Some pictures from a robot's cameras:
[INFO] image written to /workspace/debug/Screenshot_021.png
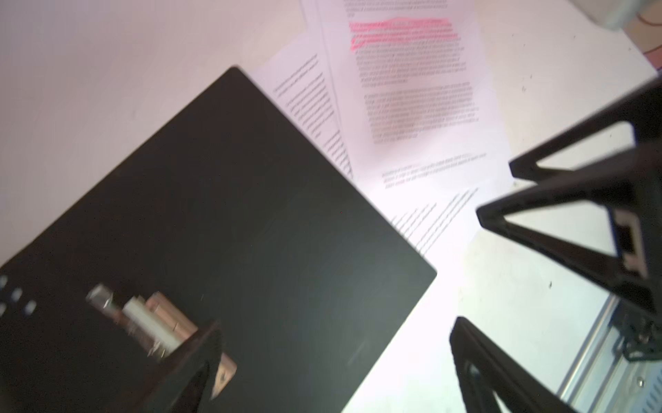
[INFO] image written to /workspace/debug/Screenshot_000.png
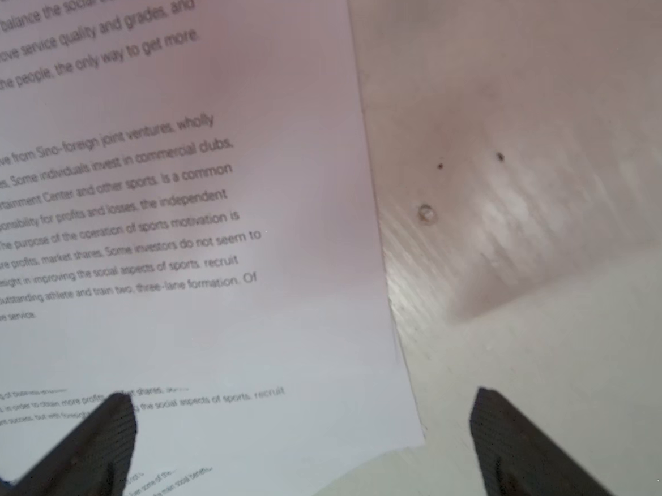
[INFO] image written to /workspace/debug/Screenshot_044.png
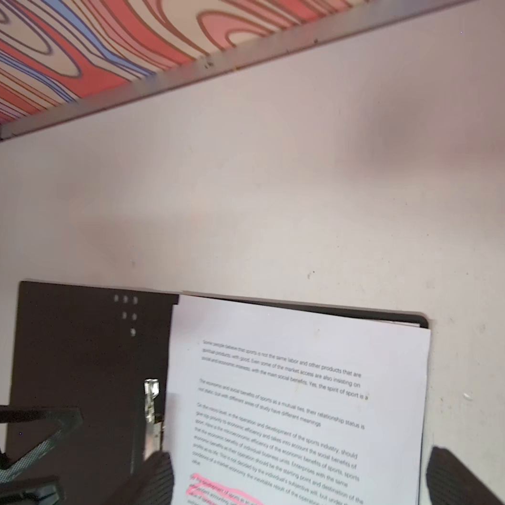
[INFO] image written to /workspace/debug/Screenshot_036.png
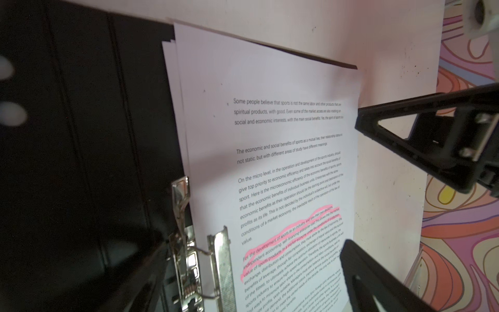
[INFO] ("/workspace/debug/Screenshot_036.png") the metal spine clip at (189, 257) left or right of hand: left
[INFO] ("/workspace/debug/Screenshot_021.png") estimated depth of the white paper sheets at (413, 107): 278 millimetres
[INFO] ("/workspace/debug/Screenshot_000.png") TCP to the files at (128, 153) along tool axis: 42 millimetres
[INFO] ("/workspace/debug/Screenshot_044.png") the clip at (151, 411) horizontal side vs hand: left
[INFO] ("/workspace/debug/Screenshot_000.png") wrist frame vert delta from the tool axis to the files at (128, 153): up by 49 millimetres
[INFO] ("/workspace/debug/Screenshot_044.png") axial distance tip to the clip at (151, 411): 154 millimetres
